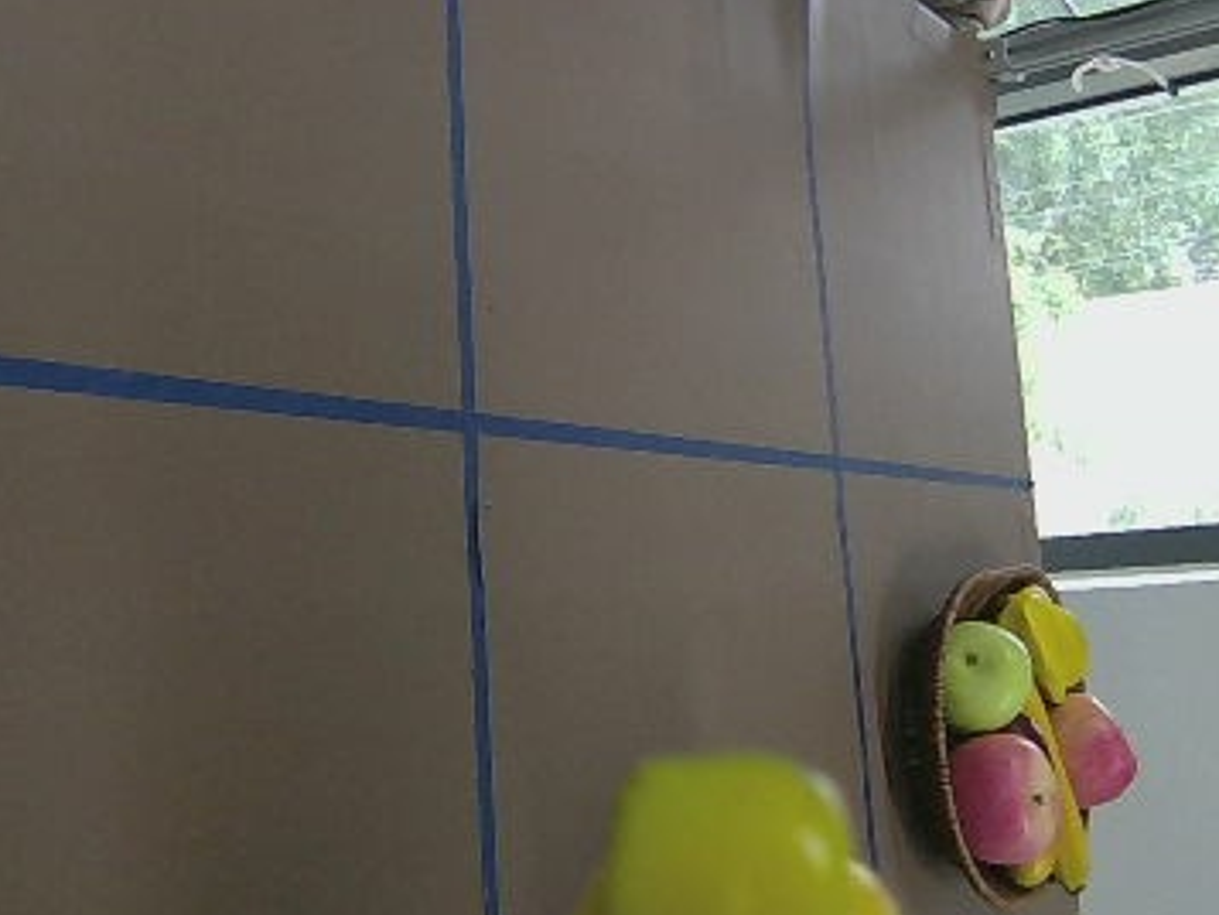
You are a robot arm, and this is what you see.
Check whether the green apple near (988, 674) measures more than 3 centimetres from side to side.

yes

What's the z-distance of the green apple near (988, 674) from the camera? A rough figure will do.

around 1.09 metres

